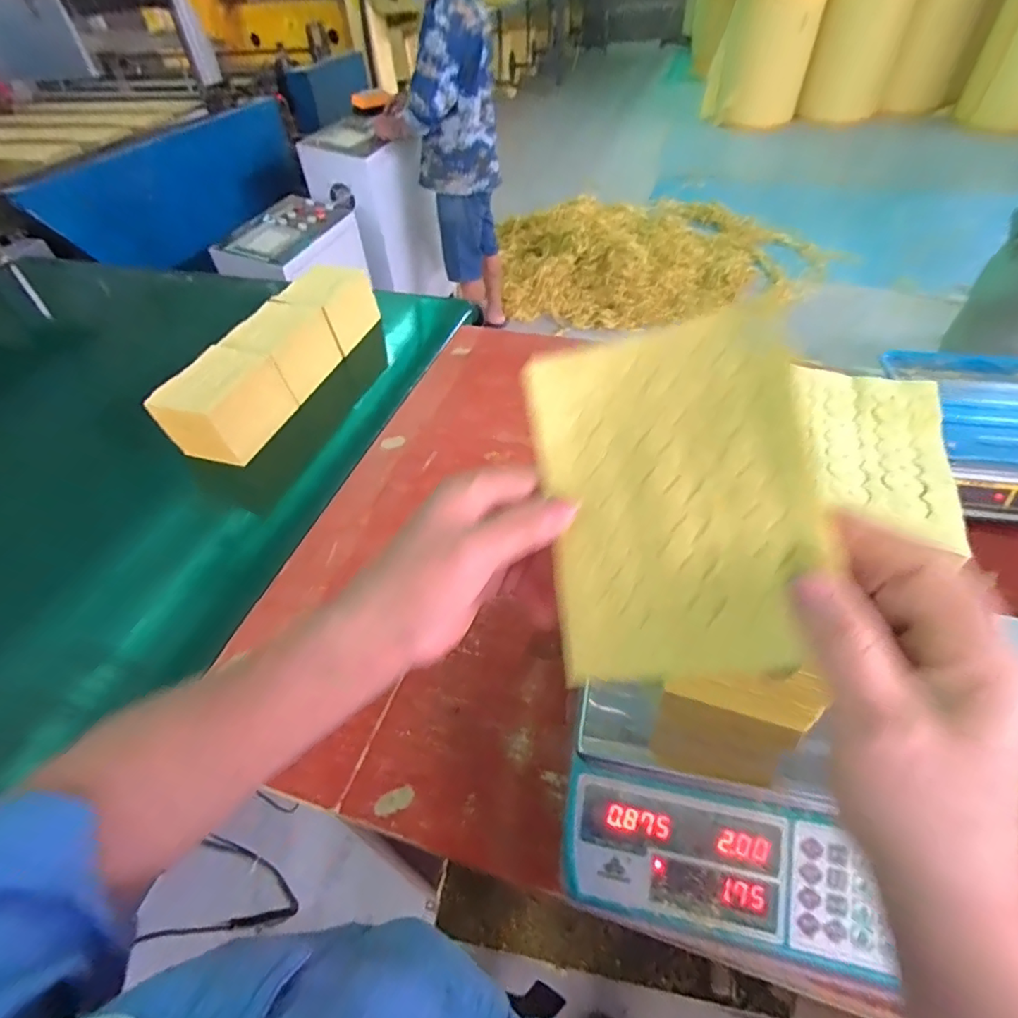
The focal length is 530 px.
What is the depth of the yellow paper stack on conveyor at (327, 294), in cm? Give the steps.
Edge pixels: (303, 274), (372, 329)
Real size ≈ 17.7 cm
Apparent size = sqrt((372 - 303)^2 + (329 - 274)^2) = 88 px
Depth = focal length * real size / apparent size = 530 * 17.7 / 88 = 106.6 cm
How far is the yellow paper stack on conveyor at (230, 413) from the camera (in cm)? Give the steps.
Edge pixels: (176, 446), (273, 363)
Real size ≈ 20.9 cm
Apparent size = sqrt((273 - 176)^2 + (446 - 363)^2) = 128 px
Depth = focal length * real size / apparent size = 530 * 20.9 / 128 = 86.5 cm
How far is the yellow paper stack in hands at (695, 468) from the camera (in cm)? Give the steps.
Edge pixels: (662, 327), (714, 677)
Real size ≈ 16.4 cm
Apparent size = sqrt((714 - 662)^2 + (677 - 327)^2) = 354 px
Depth = focal length * real size / apparent size = 530 * 16.4 / 354 = 24.6 cm
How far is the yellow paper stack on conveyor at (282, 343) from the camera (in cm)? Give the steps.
Edge pixels: (250, 316), (327, 377)
Real size ≈ 18.0 cm
Apparent size = sqrt((327 - 250)^2 + (377 - 316)^2) = 98 px
Depth = focal length * real size / apparent size = 530 * 18.0 / 98 = 97.3 cm
